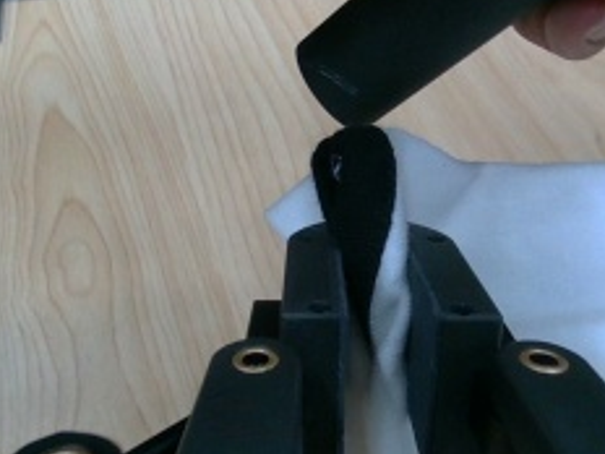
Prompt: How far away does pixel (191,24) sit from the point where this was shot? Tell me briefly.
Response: Roughly 30.0cm.

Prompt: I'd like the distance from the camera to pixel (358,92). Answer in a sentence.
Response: That's 11.1cm.

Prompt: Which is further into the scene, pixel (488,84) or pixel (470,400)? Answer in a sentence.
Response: Pixel (488,84) is more distant.

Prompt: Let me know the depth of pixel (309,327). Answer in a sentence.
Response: It's 7.6cm away.

